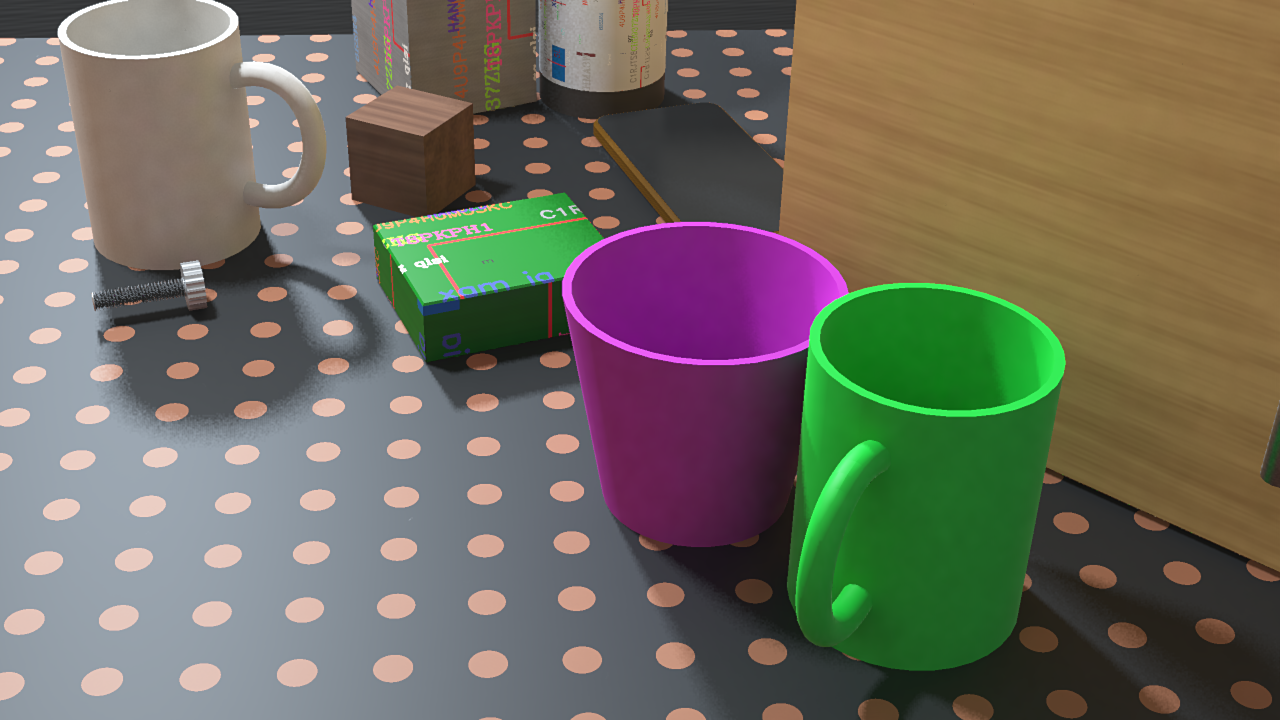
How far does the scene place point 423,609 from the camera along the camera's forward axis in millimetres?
517

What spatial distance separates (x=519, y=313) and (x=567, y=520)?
0.114m

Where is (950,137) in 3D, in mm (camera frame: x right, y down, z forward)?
(104, -74, 555)

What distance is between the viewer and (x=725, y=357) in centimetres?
58.3

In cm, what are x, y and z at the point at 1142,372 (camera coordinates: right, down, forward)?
(16.4, 0.4, 54.2)

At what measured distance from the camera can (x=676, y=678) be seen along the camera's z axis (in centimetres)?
49.4

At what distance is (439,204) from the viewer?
0.742 metres

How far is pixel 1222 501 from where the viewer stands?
54.1cm

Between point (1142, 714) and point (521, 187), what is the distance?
390 millimetres

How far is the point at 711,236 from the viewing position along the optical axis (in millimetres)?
568

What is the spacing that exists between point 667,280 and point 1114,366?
0.498ft

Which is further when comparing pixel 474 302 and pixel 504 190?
pixel 504 190

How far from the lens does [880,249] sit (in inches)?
23.40

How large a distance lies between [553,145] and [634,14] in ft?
0.245

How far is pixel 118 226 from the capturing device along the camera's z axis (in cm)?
68.6

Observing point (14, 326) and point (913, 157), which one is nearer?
point (913, 157)

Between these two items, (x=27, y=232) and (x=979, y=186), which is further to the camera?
(x=27, y=232)
